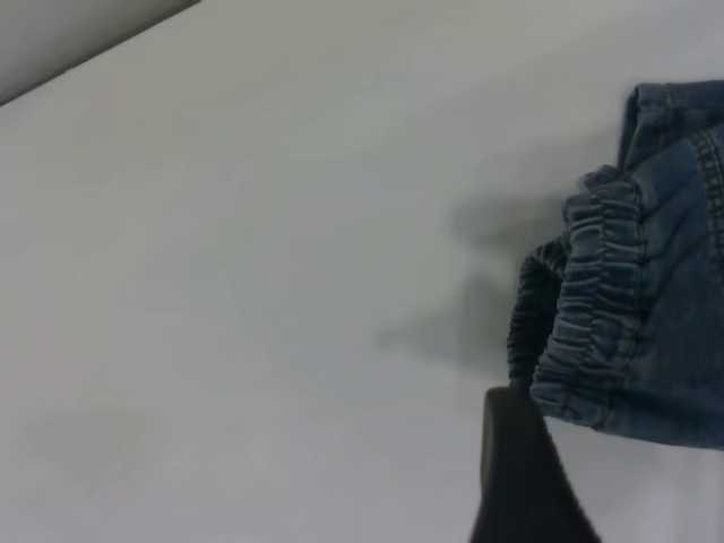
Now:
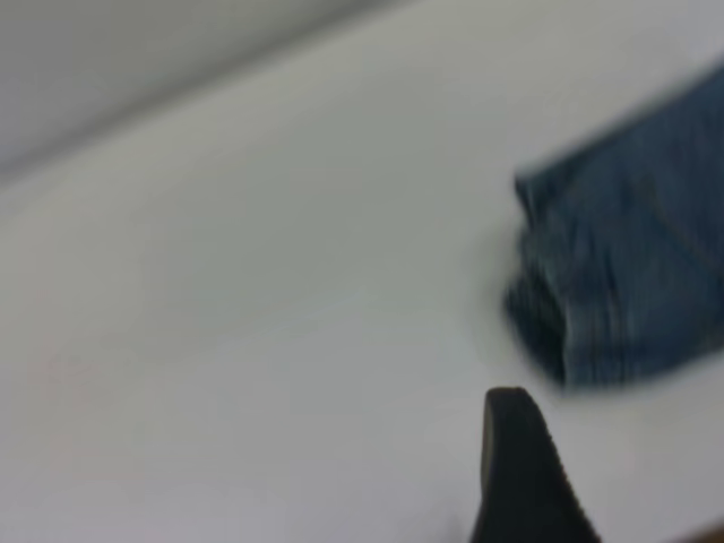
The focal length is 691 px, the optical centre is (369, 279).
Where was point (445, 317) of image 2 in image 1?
[443, 474]
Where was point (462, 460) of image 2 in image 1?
out of view
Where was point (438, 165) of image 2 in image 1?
[440, 216]
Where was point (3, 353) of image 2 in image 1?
out of view
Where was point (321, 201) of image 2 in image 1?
[268, 261]
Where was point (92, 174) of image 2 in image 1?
out of view
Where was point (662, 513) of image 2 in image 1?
out of view
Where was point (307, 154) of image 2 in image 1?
[246, 175]
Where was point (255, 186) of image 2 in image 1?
[173, 223]
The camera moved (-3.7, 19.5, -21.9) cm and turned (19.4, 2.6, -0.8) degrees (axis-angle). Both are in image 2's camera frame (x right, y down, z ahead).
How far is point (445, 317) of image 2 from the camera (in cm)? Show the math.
Same point in image 1: (443, 474)
Lens distortion: small
Corrected for the turn = (443, 474) rotated by (-19.4, -2.6, 0.8) degrees = (416, 765)
Disparity in y = 765 - 317 = 448 px
Pixels from centre = 765 - 279 = 486 px
Depth = (focal length * move down - pixels from centre * move ahead) / disparity = (691 * 19.5 - 486 * (-21.9)) / 448 = (13474.5 - (-10643.4)) / 448 = 24117.9 / 448 = 53.8 cm
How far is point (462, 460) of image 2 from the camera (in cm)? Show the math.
Same point in image 1: out of view, so can't triangulate
Depth by eye: about 49.5 cm
